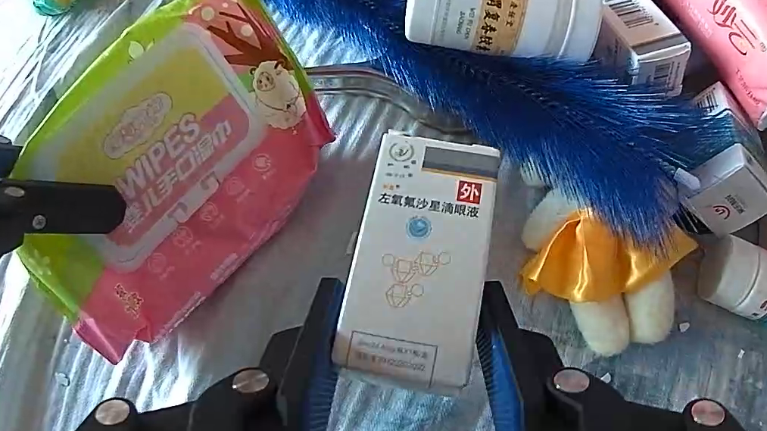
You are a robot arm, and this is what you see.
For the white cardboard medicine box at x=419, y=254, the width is 3 cm.
